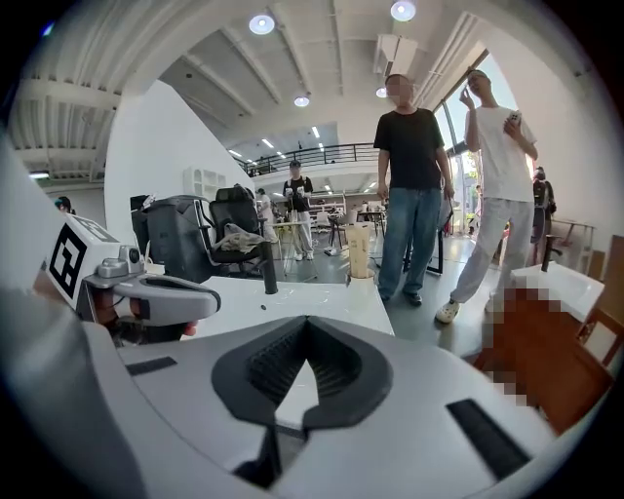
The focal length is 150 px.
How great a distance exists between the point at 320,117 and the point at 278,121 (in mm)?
1731

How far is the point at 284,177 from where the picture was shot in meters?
5.787

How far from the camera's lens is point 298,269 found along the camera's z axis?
1.997 m

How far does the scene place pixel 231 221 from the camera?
1582mm

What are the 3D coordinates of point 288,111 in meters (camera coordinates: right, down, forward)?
(-0.869, -5.396, 4.684)

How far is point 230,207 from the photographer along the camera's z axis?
1600mm

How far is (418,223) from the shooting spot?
0.896 m

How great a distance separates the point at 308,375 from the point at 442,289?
1.577 meters

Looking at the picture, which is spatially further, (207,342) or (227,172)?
(227,172)

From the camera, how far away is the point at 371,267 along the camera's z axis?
5.995ft

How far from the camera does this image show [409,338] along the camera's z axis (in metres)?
0.714

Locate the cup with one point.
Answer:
(359,252)

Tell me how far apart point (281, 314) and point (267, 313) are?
0.129ft

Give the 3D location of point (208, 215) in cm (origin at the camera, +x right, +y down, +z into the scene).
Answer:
(-118.3, -34.8, 150.6)

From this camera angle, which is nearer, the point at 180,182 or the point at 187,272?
the point at 187,272

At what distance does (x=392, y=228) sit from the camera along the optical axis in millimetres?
970

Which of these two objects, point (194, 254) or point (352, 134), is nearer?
point (194, 254)

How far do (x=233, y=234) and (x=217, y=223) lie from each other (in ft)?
0.863
